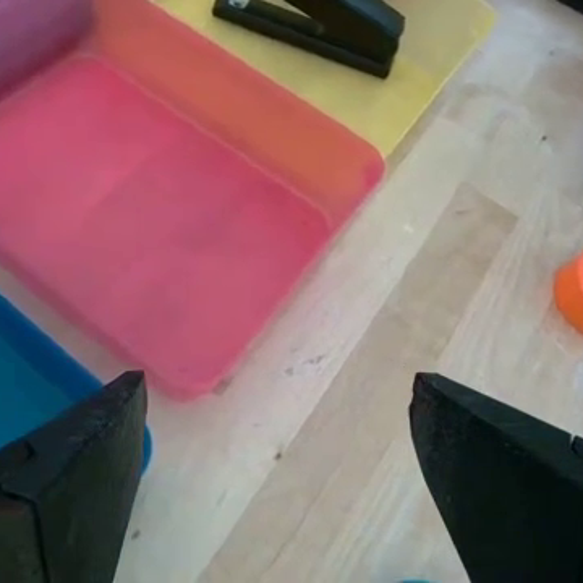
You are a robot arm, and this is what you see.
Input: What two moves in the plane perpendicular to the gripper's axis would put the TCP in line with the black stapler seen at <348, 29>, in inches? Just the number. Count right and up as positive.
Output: 3.4, 4.5
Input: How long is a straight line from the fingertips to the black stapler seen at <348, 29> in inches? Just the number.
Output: 15.4
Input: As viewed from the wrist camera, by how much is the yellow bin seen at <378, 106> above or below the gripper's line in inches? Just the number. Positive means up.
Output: 2.2
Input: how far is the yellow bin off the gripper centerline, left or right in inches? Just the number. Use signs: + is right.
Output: 4.4
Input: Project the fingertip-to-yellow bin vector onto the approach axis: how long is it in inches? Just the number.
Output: 13.9
